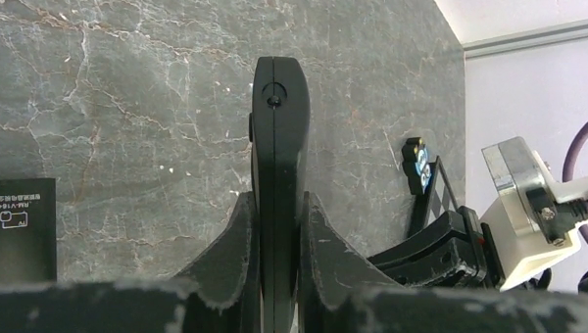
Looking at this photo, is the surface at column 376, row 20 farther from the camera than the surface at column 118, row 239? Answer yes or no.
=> Yes
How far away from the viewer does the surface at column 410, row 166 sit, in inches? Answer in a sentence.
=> It's 22.3 inches away.
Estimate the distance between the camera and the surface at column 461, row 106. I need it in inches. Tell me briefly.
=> About 33.2 inches.
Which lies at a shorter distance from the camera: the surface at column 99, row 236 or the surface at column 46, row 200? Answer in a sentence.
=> The surface at column 46, row 200 sits closer.
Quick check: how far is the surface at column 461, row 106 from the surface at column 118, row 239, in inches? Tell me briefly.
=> Roughly 30.1 inches.
